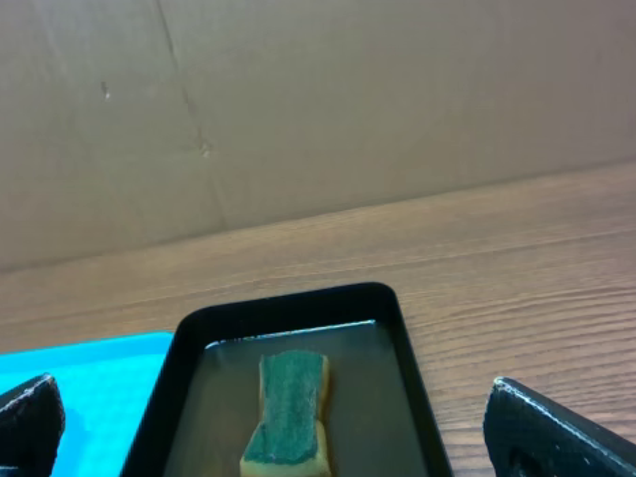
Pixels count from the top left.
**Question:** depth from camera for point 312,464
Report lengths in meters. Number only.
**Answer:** 0.252

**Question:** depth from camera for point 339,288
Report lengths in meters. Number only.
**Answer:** 0.381

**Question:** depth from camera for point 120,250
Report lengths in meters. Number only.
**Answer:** 0.655

